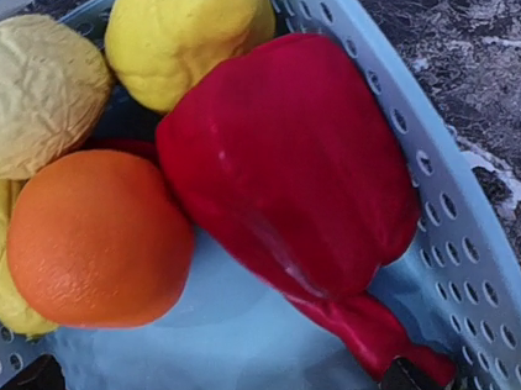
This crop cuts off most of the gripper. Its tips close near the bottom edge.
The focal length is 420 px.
Projected onto the approach axis, the distance from the fingertips to the lemon-like yellow fruit at (x=196, y=15) comes to 3.2 in.
My fingers reach the orange once I move 1.6 in left, 0.4 in up and 1.9 in forward.
The lateral and vertical move bringing the gripper in line with the lemon-like yellow fruit at (x=196, y=15) is 0.4 in left and 3.0 in up.
The gripper is lined up with the red pepper at (x=280, y=157) once it moves 0.6 in right and 1.5 in up.
With respect to the fingers, the blue basket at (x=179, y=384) is located on the left.
The horizontal and vertical correction to target the round yellow fruit at (x=20, y=91) is 2.9 in left and 2.1 in up.
